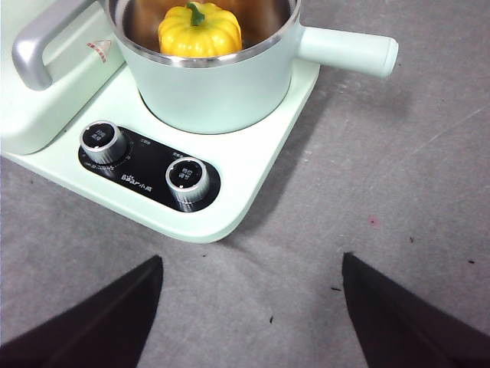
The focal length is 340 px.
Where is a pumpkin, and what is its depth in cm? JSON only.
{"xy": [200, 31], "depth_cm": 31.2}
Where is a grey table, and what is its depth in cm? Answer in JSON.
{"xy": [398, 192], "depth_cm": 34.8}
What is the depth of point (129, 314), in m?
0.096
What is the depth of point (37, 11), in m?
0.351
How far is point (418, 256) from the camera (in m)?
0.317
